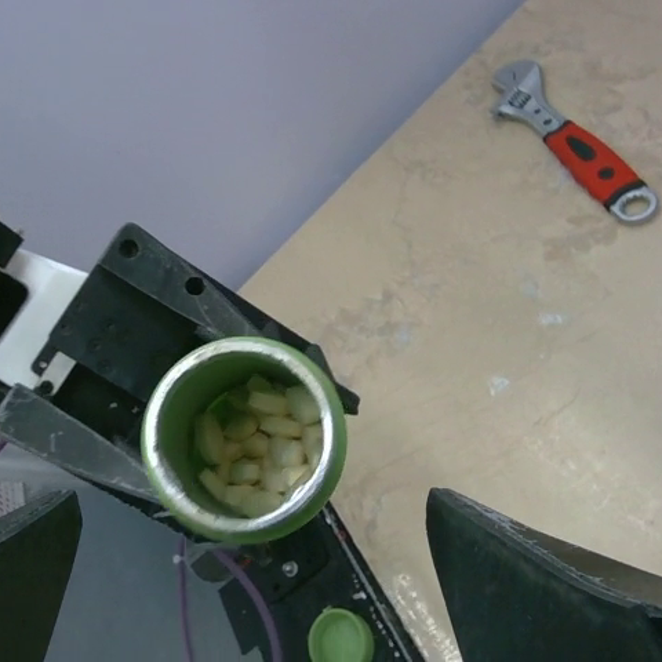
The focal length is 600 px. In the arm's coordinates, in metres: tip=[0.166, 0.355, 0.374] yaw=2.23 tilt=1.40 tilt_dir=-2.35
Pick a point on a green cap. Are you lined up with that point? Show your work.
Green cap: pixel (338, 635)
Spot straight below the gripper: (247, 486)
Gap right in the image ≈ -0.179 m (measured in the arm's xy plane; from this camera angle, the point appears right of the landing spot)
Gap up in the image ≈ 0.027 m (measured in the arm's xy plane; from this camera angle, the point appears below the landing spot)
Image right, in the arm's axes = (cos(yaw), sin(yaw)) = (cos(2.23), sin(2.23)) = (-0.612, 0.790)
Image up, in the arm's axes = (-sin(yaw), cos(yaw)) = (-0.790, -0.612)
Move = gap right × image right + gap up × image up = -0.179 × (-0.612, 0.790) + 0.027 × (-0.790, -0.612) = (0.088, -0.158) m
Target = tip + move = (0.166, 0.355) + (0.088, -0.158) = (0.254, 0.197) m
Distance to move = √(0.088² + (-0.158)²) = 0.181 m
Lined up (within 0.02 m)? 0.181 ≥ 0.02, so no
